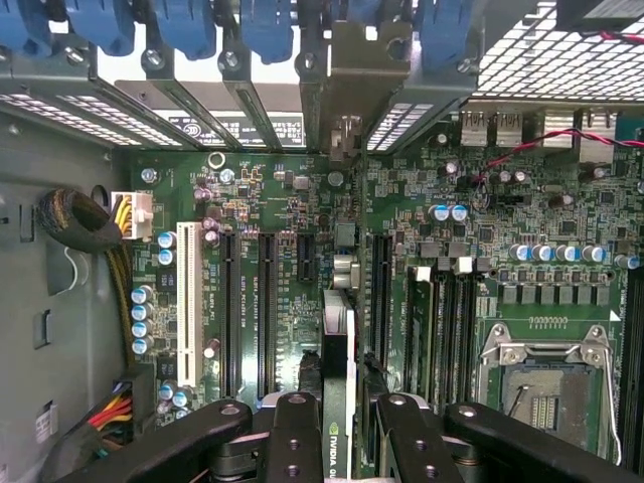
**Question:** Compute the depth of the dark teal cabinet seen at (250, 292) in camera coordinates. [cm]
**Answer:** I don't see a dark teal cabinet.

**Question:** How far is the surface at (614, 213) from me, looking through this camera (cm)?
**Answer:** It's about 21.6 cm away.

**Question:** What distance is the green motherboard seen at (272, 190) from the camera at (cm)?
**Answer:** Maybe 21.3 cm.

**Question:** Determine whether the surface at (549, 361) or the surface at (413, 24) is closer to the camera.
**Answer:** Should be the surface at (413, 24).

